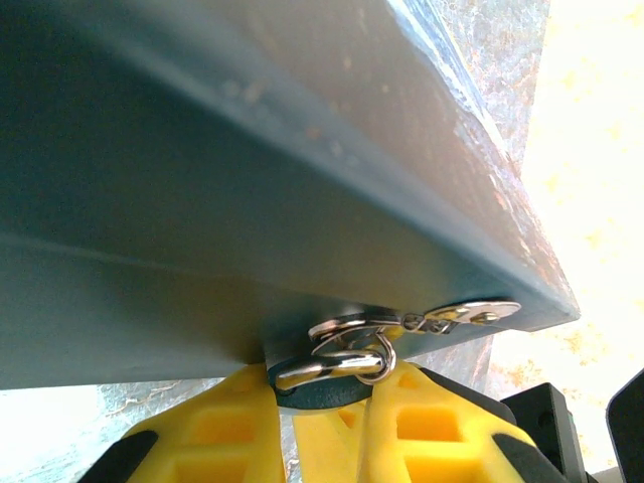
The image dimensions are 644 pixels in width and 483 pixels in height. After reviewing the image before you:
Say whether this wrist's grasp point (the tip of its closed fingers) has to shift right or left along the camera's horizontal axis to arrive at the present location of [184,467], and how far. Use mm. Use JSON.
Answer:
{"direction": "left", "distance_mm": 21}

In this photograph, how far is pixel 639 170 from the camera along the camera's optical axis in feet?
1.614

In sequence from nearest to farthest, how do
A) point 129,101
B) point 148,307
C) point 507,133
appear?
point 129,101 → point 148,307 → point 507,133

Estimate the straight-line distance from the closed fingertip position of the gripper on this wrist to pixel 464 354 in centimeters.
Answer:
40.0

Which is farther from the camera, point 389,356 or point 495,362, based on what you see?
point 495,362

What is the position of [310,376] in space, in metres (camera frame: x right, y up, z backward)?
(-0.001, -0.024, -0.071)

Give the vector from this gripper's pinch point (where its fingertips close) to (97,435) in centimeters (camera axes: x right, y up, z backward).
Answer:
(-8.3, -3.7, -5.2)

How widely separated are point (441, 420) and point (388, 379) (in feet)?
0.050

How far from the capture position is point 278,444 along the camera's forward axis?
0.208 ft

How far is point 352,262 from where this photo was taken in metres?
0.050

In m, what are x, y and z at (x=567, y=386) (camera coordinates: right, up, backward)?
(0.342, -0.198, -0.536)

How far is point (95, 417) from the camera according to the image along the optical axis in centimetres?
14.4

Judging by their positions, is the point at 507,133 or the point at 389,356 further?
the point at 507,133

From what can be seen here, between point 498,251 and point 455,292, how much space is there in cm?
1.0

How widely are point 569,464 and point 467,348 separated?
33.3cm

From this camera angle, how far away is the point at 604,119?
51.6 centimetres

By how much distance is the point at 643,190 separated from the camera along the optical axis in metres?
0.490

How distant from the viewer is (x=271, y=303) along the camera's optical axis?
2.28 inches

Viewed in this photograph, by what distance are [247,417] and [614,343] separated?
59.5 cm

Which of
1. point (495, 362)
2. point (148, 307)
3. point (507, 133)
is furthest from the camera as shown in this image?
point (495, 362)

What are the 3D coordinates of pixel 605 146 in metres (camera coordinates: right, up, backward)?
(0.379, 0.126, -0.515)

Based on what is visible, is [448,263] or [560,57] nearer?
[448,263]

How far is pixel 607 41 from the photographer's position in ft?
1.691

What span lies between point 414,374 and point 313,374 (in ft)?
0.086

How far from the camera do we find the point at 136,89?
26 millimetres

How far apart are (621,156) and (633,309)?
0.195 metres

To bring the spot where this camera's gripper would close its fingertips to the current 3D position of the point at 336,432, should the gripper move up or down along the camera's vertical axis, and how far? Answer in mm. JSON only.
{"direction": "down", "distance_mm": 20}
